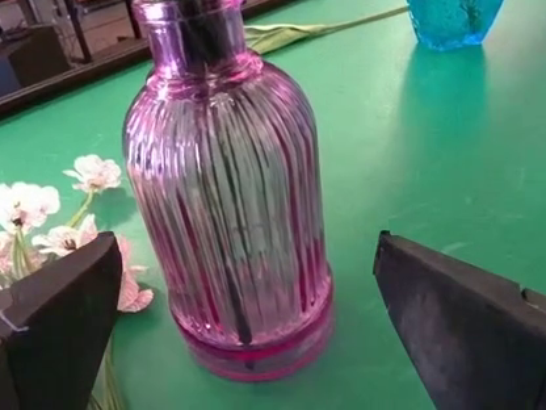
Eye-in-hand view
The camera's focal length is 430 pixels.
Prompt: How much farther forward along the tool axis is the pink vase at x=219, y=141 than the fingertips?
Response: 0.4 in

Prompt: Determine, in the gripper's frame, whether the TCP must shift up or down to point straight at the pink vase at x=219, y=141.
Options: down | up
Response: up

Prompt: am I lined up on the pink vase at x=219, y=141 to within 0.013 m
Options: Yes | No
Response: No

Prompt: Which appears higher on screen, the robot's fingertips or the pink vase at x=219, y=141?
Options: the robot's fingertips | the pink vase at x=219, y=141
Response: the pink vase at x=219, y=141

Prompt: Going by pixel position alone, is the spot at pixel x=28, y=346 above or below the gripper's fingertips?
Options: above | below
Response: below

